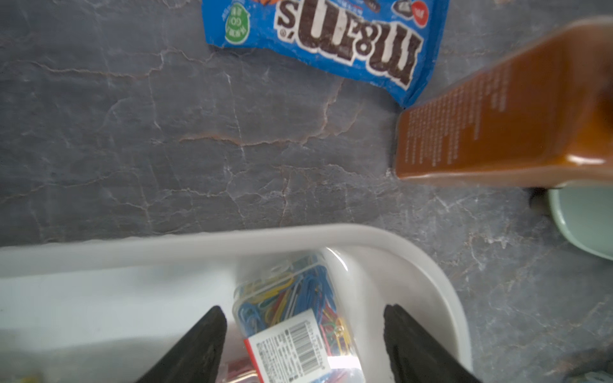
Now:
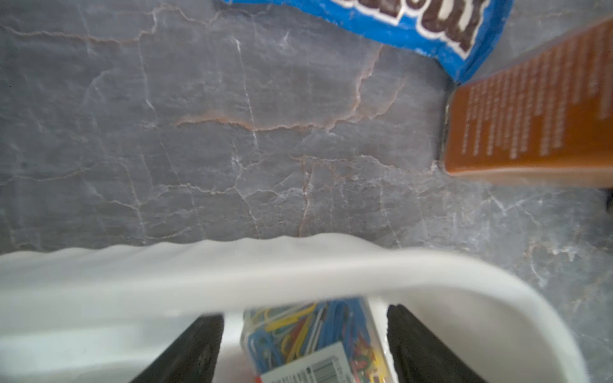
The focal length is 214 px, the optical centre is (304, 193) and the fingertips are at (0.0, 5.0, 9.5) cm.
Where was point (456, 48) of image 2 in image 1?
[398, 83]
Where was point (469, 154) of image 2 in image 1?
[409, 163]
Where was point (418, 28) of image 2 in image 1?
[367, 68]
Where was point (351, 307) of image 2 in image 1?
[320, 283]
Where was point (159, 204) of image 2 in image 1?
[164, 205]
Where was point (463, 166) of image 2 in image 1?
[406, 172]
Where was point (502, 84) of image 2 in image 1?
[427, 111]
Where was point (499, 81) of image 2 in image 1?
[425, 109]
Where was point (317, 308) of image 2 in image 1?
[293, 284]
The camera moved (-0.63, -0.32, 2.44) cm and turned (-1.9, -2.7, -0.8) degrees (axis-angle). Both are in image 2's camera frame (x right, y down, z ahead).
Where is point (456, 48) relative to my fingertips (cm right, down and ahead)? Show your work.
Match in image 1: (398, 83)
Lens distortion: small
Without the rotation = (398, 83) rotated by (1.9, 2.7, 0.8) degrees = (414, 73)
Shift in x = 414 - 456 = -42 px
Pixels from centre = 414 - 304 = 110 px
Depth = (focal length × move right - pixels from centre × move ahead) / shift = (214 × (-0.63) - 110 × 2.44) / (-42) = (-134.82 - 268.4) / (-42) = -403.22 / (-42) = 9.6 cm
Right of the camera ≈ 6.9 cm
Down from the camera ≈ -6.1 cm
From the fingertips = (right, down, depth) - fingertips = (6.9, -6.1, 9.6) - (0.0, 5.0, 9.5) = (6.9, -11.1, 0.1) cm
Between the fingers? no
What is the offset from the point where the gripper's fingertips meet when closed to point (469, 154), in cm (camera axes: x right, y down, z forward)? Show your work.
Match in image 1: (409, 163)
Lens distortion: small
Without the rotation = (409, 163) rotated by (1.9, 2.7, 0.8) degrees = (423, 156)
Shift in x = 423 - 469 = -46 px
Pixels from centre = 423 - 304 = 119 px
Depth = (focal length × move right - pixels from centre × move ahead) / shift = (214 × (-0.63) - 119 × 2.44) / (-46) = (-134.82 - 290.36) / (-46) = -425.18 / (-46) = 9.2 cm
Right of the camera = (x - centre x) × depth / focal length = (469 - 304) × 9.2 / 214 = 7.1 cm
Down from the camera = (y - centre y) × depth / focal length = (154 - 193) × 9.2 / 214 = -1.7 cm
From the fingertips = (right, down, depth) - fingertips = (7.1, -1.7, 9.2) - (0.0, 5.0, 9.5) = (7.1, -6.7, -0.3) cm
Between the fingers? no
